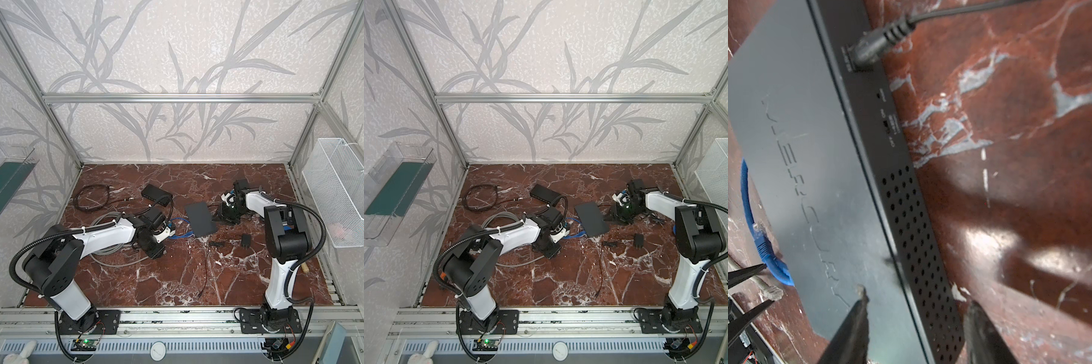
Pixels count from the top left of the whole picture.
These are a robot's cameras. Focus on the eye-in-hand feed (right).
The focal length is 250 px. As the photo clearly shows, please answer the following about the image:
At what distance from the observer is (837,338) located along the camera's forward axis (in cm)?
7.7

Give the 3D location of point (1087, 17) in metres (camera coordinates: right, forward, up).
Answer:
(0.044, 0.060, 0.038)

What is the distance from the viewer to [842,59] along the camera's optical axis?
0.087 m

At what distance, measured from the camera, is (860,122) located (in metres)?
0.091

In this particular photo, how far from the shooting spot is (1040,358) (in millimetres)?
104

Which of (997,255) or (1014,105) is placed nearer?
(1014,105)

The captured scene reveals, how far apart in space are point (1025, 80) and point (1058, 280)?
0.064 metres

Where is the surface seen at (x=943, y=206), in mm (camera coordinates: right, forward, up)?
(14, 109, -10)

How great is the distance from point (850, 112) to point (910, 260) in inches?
2.28

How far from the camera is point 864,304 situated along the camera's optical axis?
0.092m

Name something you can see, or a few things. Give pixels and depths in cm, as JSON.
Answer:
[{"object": "switch", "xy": [804, 158], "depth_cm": 11.4}]

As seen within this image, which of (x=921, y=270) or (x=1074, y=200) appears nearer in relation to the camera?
(x=1074, y=200)

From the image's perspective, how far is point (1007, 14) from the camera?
0.070m

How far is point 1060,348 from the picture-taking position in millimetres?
97

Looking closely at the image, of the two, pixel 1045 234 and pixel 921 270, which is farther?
pixel 921 270

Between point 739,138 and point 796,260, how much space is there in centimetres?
7.4

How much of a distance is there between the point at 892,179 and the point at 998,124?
0.146ft

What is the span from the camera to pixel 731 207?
1.072 ft
